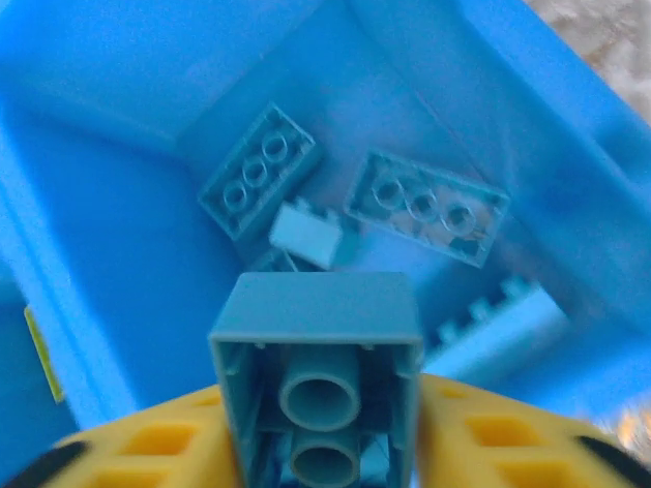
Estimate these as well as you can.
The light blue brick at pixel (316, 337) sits 0.062 meters from the camera.
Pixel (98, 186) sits 0.162 meters from the camera.
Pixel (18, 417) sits 0.229 meters from the camera.
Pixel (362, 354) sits 0.076 meters from the camera.
